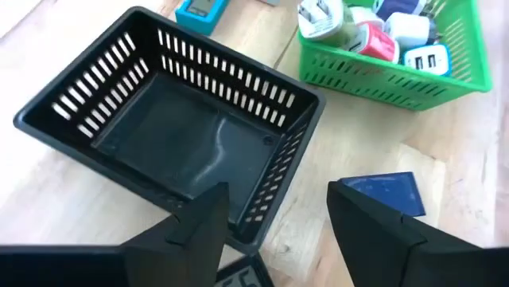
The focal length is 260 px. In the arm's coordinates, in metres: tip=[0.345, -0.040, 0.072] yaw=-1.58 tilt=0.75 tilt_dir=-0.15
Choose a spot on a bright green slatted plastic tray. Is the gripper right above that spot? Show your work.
Bright green slatted plastic tray: pixel (339, 70)
Spot straight below the gripper: (266, 205)
Gap right in the picture ≈ 0.064 m
Gap up in the picture ≈ 0.113 m
Picture right, in the arm's axes = (cos(yaw), sin(yaw)) = (cos(-1.58), sin(-1.58)) = (-0.009, -1.000)
Picture up, in the arm's axes = (-sin(yaw), cos(yaw)) = (1.000, -0.009)
Move = gap right × picture right + gap up × picture up = 0.064 × (-0.009, -1.000) + 0.113 × (1.000, -0.009) = (0.112, -0.065) m
New position = tip + move = (0.345, -0.040) + (0.112, -0.065) = (0.457, -0.105) m
Length of the move = √(0.112² + (-0.065)²) = 0.129 m
Lined up (within 0.02 m)? 0.129 ≥ 0.02, so no
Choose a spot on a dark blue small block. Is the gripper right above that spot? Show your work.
Dark blue small block: pixel (391, 187)
Spot straight below the gripper: (266, 205)
Gap right in the picture ≈ 0.100 m
Gap up in the picture ≈ 0.021 m
Picture right, in the arm's axes = (cos(yaw), sin(yaw)) = (cos(-1.58), sin(-1.58)) = (-0.009, -1.000)
Picture up, in the arm's axes = (-sin(yaw), cos(yaw)) = (1.000, -0.009)
Move = gap right × picture right + gap up × picture up = 0.100 × (-0.009, -1.000) + 0.021 × (1.000, -0.009) = (0.020, -0.100) m
New position = tip + move = (0.345, -0.040) + (0.020, -0.100) = (0.365, -0.140) m
Length of the move = √(0.020² + (-0.100)²) = 0.102 m
Lined up (within 0.02 m)? 0.102 ≥ 0.02, so no
